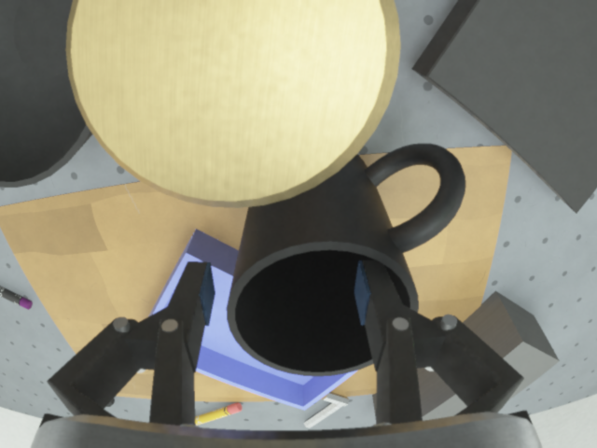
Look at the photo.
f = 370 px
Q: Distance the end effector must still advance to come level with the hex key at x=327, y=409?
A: 7.4 cm.
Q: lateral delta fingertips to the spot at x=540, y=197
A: Right: 16.5 cm.
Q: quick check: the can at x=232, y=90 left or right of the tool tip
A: Left.
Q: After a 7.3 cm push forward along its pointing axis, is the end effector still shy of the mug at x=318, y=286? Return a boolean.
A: False
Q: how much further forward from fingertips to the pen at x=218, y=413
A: 7.5 cm.
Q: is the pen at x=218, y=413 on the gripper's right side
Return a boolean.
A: False
